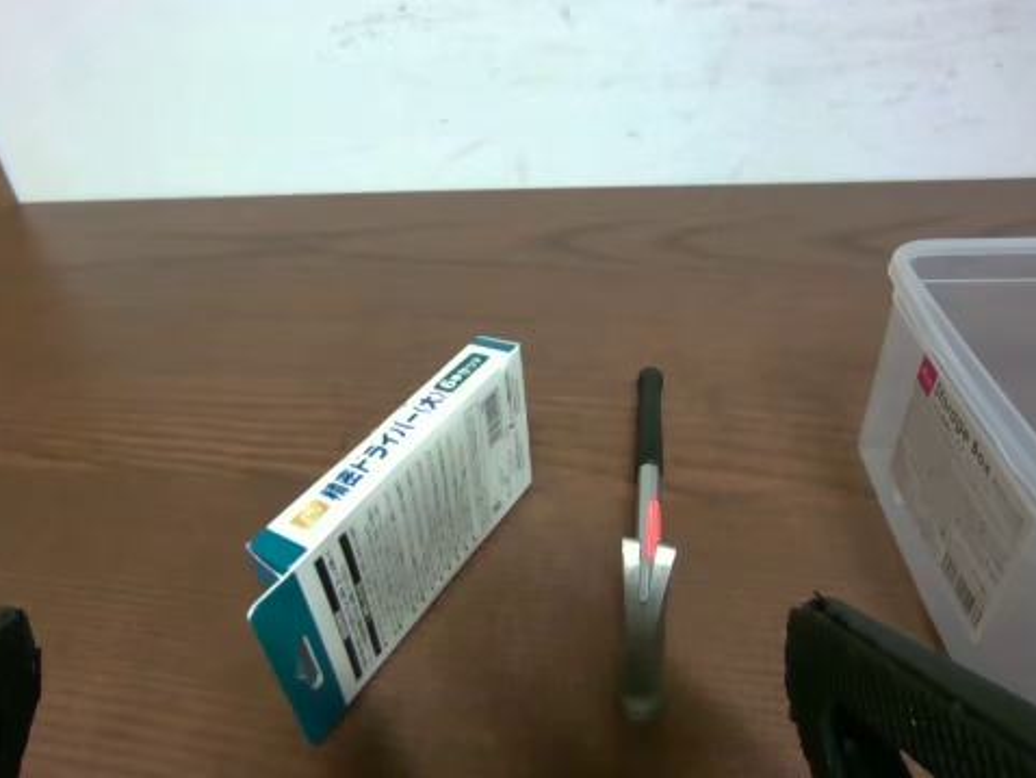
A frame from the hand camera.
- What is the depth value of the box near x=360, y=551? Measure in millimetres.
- The estimated depth of the box near x=360, y=551 from the camera is 230 millimetres.
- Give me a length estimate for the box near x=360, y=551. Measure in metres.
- A ruler laid along the box near x=360, y=551 would read about 0.146 metres.
